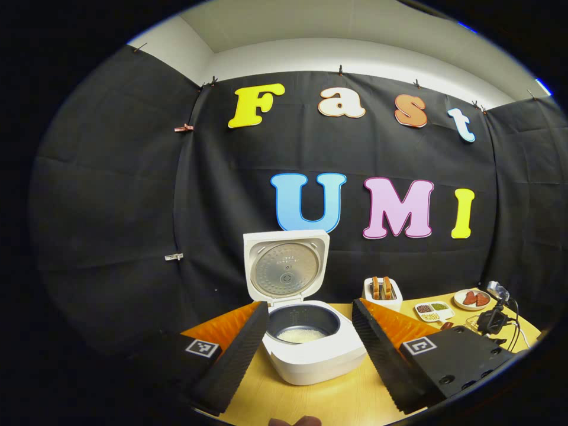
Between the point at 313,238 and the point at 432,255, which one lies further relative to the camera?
the point at 432,255

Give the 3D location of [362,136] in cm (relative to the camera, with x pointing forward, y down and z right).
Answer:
(77.3, -41.3, 36.0)

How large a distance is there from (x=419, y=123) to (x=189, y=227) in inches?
52.76

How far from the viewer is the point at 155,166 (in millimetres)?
712

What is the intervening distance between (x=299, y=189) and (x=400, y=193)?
465 mm

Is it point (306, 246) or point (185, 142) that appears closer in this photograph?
point (306, 246)

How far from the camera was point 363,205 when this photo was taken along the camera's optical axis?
78.1cm

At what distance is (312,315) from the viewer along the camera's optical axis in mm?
508

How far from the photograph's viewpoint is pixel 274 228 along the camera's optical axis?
33.56 inches

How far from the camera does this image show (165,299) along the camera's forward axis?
0.70 metres

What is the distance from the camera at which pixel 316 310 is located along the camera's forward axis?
50.3 cm

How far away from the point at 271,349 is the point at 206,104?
1298mm

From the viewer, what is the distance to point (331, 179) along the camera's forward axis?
0.81 meters

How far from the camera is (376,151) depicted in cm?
76.1

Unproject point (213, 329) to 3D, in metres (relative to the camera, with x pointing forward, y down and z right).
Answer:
(0.093, 0.083, -0.047)

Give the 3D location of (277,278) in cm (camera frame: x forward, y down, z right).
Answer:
(51.3, 21.2, -2.3)

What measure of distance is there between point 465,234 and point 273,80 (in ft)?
4.70

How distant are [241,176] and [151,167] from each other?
0.45m

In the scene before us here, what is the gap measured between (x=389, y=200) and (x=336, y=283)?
504 mm

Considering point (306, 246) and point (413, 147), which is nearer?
point (306, 246)

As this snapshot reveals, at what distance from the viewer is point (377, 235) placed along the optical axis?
76.9 cm
